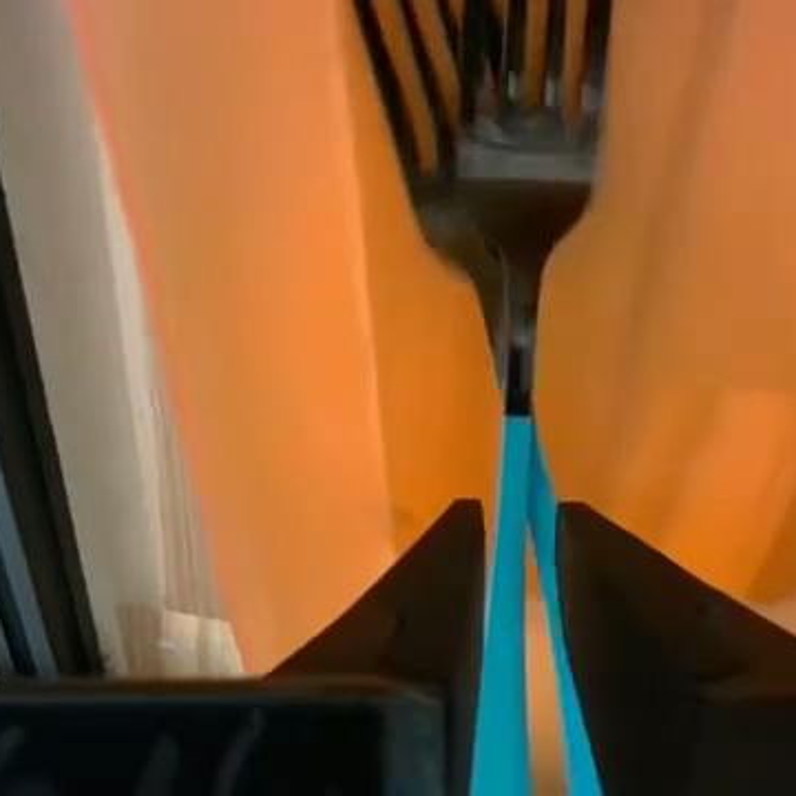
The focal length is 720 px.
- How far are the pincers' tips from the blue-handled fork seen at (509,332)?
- The blue-handled fork seen at (509,332) is located 4.4 centimeters from the end effector's fingertips.
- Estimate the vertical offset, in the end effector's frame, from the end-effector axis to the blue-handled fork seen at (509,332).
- The TCP, moving up or down in the end effector's frame to center on the blue-handled fork seen at (509,332), needs to go 2.1 centimeters up.
